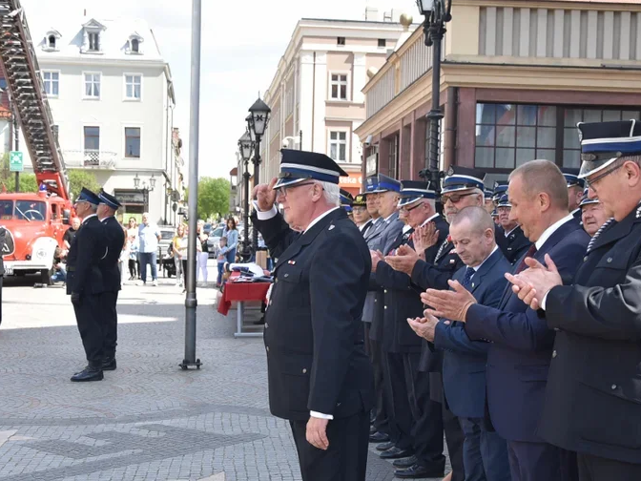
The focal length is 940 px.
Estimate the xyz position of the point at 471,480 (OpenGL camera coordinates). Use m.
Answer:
(0.80, -1.27, -4.91)

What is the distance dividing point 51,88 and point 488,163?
2583 inches

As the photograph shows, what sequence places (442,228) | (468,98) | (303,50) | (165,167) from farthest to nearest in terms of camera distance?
(165,167) → (303,50) → (468,98) → (442,228)

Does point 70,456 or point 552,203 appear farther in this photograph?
point 70,456

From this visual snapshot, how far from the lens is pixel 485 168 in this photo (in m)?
15.2

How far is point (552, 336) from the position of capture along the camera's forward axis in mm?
3744

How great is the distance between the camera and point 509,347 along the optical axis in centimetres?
392

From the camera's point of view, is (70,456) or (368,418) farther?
(70,456)

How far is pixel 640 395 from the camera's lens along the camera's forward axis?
290 centimetres

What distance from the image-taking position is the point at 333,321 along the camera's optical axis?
3.91 m

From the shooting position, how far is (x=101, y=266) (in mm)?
10810

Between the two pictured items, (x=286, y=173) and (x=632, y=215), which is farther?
(x=286, y=173)

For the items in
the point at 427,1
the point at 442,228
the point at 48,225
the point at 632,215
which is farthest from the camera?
the point at 48,225

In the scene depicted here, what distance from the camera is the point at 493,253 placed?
4704 millimetres

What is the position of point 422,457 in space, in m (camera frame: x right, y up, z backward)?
(0.72, -1.54, -6.62)

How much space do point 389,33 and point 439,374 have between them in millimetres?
61813

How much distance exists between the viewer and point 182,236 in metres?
31.5

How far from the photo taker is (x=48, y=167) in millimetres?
31460

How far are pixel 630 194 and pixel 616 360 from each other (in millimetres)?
556

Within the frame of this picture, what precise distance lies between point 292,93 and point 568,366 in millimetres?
68277

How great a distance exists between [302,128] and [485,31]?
49.4 m

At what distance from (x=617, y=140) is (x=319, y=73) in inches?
2444

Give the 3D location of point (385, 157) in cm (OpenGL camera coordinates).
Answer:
(154, 194, -2216)
